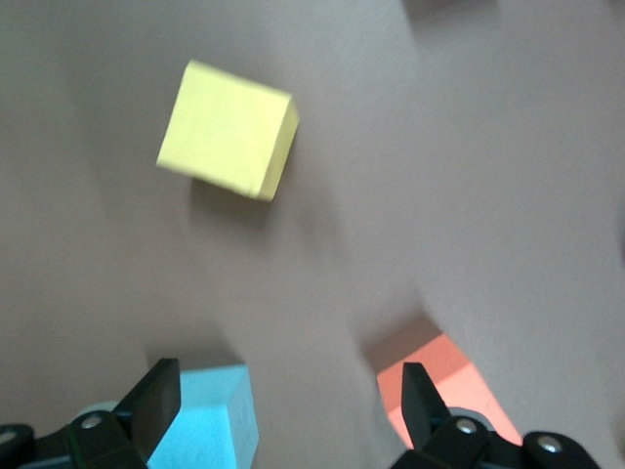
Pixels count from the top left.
<question>Is the strip of image to the left of the orange block at <443, 380> narrower than the strip to its right? Format: JSON</question>
<answer>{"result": "no"}</answer>
<question>Suppose the teal-blue block at <211, 414> and the orange block at <443, 380> swapped spots. In the image, which side of the teal-blue block at <211, 414> would the orange block at <443, 380> then be on: right or left? Format: JSON</question>
<answer>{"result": "left"}</answer>
<question>Is the claim 'the teal-blue block at <211, 414> is not on the right side of the photo' correct? Format: JSON</question>
<answer>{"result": "yes"}</answer>
